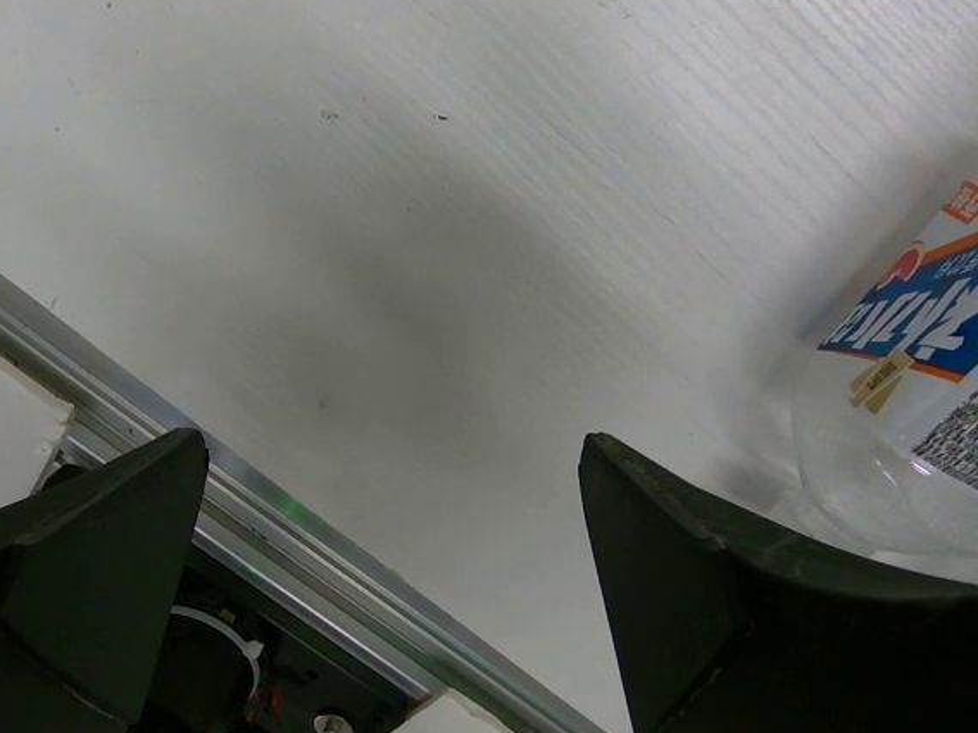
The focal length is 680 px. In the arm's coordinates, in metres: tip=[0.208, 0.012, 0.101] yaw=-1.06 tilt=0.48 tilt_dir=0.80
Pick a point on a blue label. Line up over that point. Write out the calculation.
Blue label: at (921, 307)
Spot straight below the gripper: (440, 307)
Gap right in the image: about 0.128 m
Gap up in the image: about 0.021 m
Image right, in the arm's axes = (cos(yaw), sin(yaw)) = (cos(-1.06), sin(-1.06)) = (0.489, -0.872)
Image up, in the arm's axes = (-sin(yaw), cos(yaw)) = (0.872, 0.489)
Move = gap right * image right + gap up * image up = 0.128 * (0.489, -0.872) + 0.021 * (0.872, 0.489) = (0.081, -0.101) m
Target = tip + move = (0.208, 0.012) + (0.081, -0.101) = (0.289, -0.089) m
Length of the move = sqrt(0.081^2 + (-0.101)^2) = 0.129 m
Lined up before moving (within 0.02 m)? 0.129 >= 0.02, so no
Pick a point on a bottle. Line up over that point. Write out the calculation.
Bottle: at (883, 414)
Spot straight below the gripper: (440, 307)
Gap right in the image: about 0.118 m
Gap up in the image: about -0.002 m
Image right, in the arm's axes = (cos(yaw), sin(yaw)) = (cos(-1.06), sin(-1.06)) = (0.489, -0.872)
Image up, in the arm's axes = (-sin(yaw), cos(yaw)) = (0.872, 0.489)
Move = gap right * image right + gap up * image up = 0.118 * (0.489, -0.872) + (-0.002) * (0.872, 0.489) = (0.056, -0.104) m
Target = tip + move = (0.208, 0.012) + (0.056, -0.104) = (0.264, -0.092) m
Length of the move = sqrt(0.056^2 + (-0.104)^2) = 0.118 m
Lined up before moving (within 0.02 m)? 0.118 >= 0.02, so no
